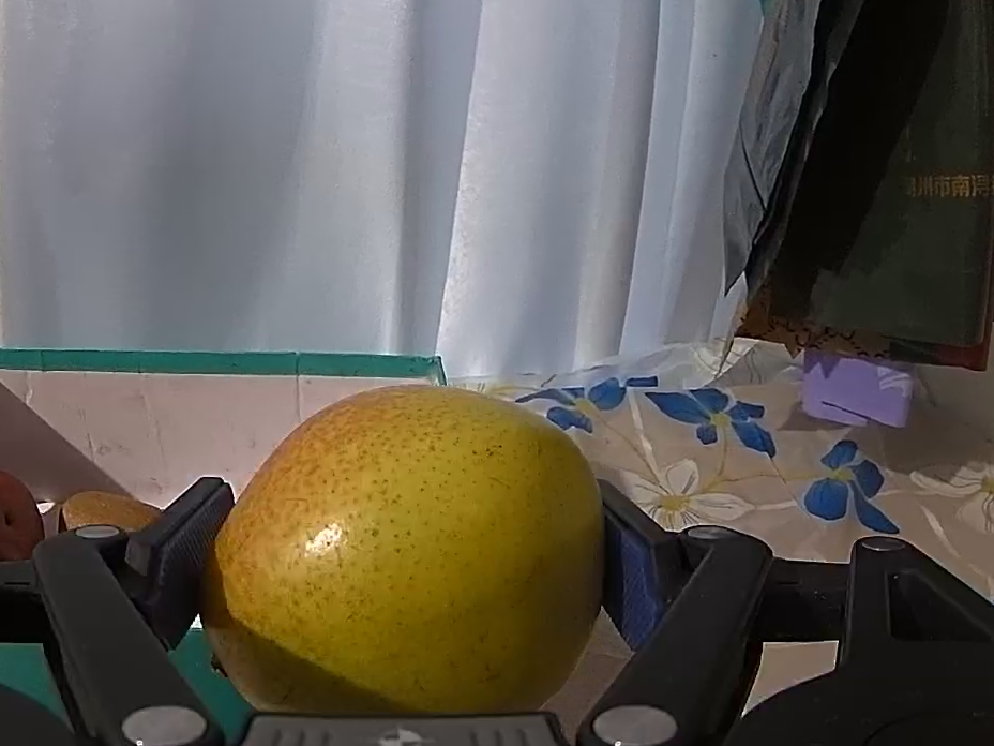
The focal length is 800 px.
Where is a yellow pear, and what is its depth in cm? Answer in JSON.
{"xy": [411, 554], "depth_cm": 9.6}
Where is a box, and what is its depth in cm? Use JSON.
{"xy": [66, 419], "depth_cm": 43.8}
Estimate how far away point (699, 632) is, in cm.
7.0
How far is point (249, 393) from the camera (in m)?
0.43
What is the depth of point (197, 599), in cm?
10.8
